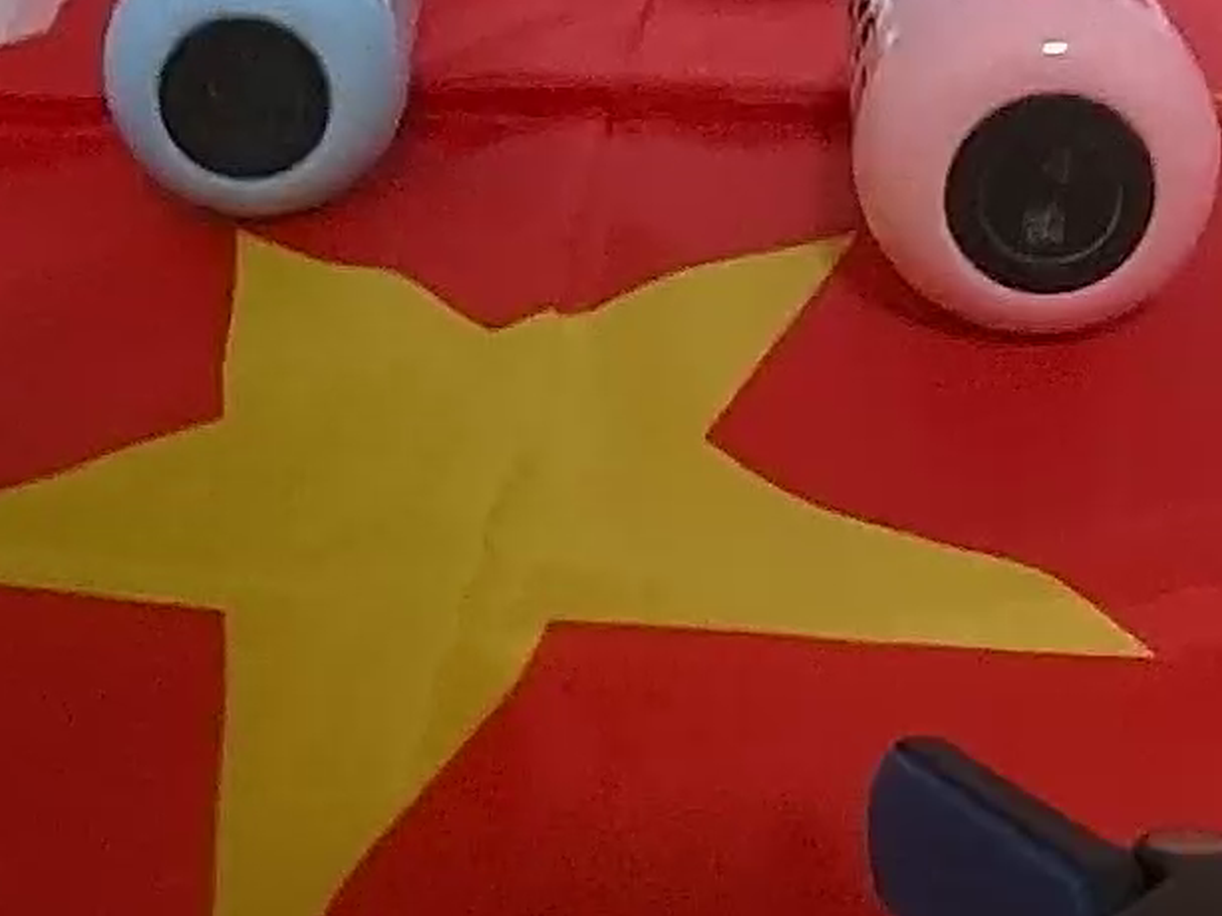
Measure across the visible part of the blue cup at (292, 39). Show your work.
Physical size ≈ 7.7 cm
Edge pixels: (111, 22), (409, 50)
Size in the image = sqrt((409 - 111)^2 + (50 - 22)^2) = 299 px
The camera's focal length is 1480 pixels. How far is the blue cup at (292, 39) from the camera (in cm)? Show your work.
Distance from the camera = focal length * physical size / size in the image = 1480 * 7.7 / 299 = 38.1 cm
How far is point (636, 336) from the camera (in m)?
0.319
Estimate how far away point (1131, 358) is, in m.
0.287
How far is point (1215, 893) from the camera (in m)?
0.081
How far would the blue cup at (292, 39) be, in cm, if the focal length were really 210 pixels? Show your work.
Distance from the camera = focal length * physical size / size in the image = 210 * 7.7 / 299 = 5.4 cm
